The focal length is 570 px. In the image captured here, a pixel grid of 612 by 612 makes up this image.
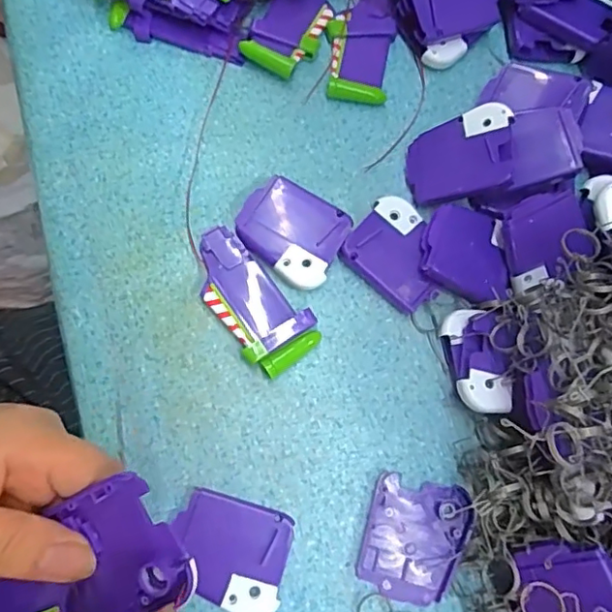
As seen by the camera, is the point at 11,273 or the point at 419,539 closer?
the point at 419,539

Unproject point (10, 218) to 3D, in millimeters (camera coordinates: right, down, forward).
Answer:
(-348, -103, 673)

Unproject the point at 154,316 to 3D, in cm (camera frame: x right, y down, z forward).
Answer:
(-8.6, 0.6, 32.6)

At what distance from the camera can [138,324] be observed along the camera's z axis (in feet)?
1.064

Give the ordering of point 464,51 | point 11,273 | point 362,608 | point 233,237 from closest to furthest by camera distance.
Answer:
point 362,608
point 233,237
point 464,51
point 11,273

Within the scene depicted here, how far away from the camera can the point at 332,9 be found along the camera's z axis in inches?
14.99

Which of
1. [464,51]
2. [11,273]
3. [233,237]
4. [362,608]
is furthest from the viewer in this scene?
[11,273]

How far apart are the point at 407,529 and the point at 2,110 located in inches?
29.14

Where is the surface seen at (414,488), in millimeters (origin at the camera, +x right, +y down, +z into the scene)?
(59, 99, 311)

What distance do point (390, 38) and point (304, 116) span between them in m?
0.081

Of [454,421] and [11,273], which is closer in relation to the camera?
[454,421]

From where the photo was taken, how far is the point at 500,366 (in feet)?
0.985

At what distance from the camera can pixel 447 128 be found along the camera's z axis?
34.4 cm

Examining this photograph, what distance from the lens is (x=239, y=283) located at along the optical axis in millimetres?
330

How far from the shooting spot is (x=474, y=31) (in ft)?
1.206

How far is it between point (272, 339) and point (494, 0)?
0.866 feet

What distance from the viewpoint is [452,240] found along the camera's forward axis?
1.074 feet

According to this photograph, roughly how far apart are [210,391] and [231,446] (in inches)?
1.28

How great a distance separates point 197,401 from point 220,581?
92mm

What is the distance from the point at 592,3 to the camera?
0.365 m

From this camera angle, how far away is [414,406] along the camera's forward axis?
12.76 inches

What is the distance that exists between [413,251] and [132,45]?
223 mm

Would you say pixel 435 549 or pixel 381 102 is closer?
pixel 435 549
